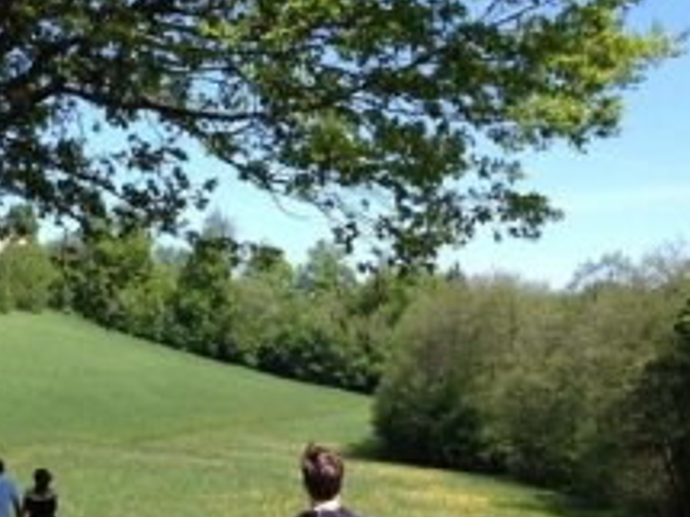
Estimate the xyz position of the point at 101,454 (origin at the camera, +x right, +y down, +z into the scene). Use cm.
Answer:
(-1199, 961, 6999)

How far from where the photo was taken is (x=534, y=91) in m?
14.5

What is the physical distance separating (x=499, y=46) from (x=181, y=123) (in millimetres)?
3486

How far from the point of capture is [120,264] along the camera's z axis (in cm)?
1877

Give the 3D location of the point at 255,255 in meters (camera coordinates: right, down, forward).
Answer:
(-1.10, -0.04, 17.53)

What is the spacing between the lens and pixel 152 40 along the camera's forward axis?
13113 millimetres

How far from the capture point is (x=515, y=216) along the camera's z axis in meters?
16.5

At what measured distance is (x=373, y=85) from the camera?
14.2 m

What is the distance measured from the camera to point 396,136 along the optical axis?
1407cm

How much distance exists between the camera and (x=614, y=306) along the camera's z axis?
7433 cm

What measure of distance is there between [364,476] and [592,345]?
13.9m

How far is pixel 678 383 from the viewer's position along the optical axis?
67402 millimetres

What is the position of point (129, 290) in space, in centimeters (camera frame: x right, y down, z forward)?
(-287, 42, 1910)

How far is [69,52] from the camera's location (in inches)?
571

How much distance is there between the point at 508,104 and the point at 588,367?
62285 millimetres
